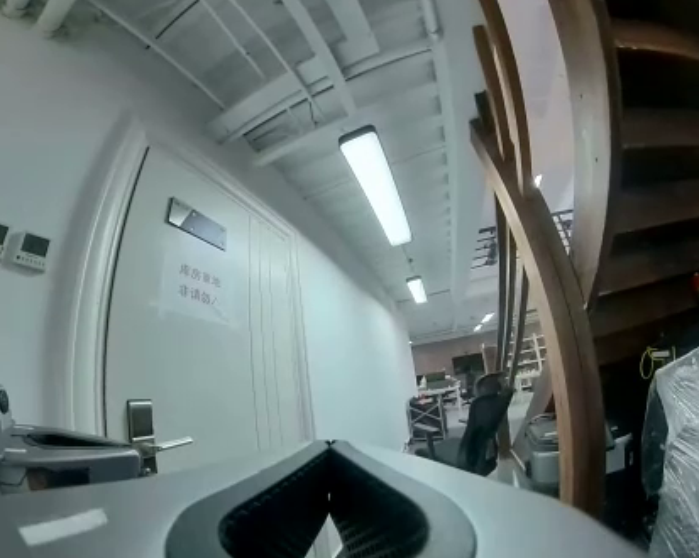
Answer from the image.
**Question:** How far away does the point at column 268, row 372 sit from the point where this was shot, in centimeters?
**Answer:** 98.4cm

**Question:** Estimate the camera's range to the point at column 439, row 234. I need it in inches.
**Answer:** 104.5in

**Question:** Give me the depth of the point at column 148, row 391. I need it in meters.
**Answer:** 0.511m

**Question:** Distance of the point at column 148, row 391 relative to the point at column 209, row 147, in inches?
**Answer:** 40.9in

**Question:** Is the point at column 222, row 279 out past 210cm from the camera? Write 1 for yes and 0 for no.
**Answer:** 0

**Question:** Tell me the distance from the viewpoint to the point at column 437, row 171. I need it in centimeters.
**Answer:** 183.4cm

